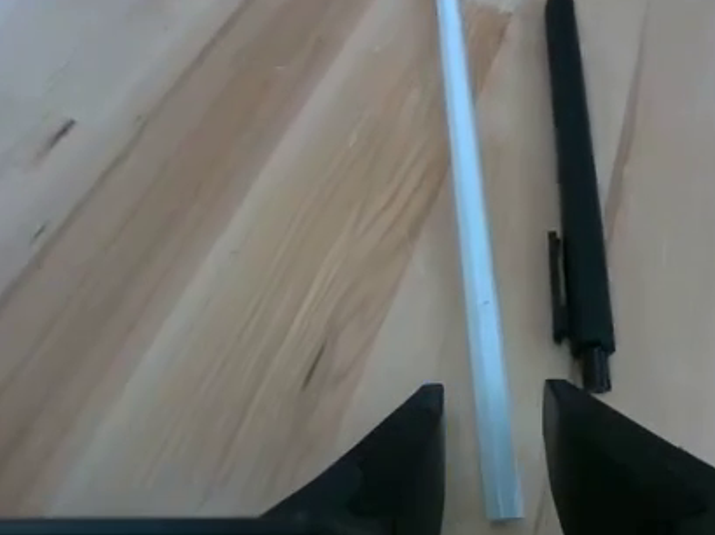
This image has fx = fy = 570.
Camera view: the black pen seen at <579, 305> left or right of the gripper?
Looks like right.
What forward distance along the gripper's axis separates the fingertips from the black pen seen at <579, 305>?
About 2.7 centimeters.
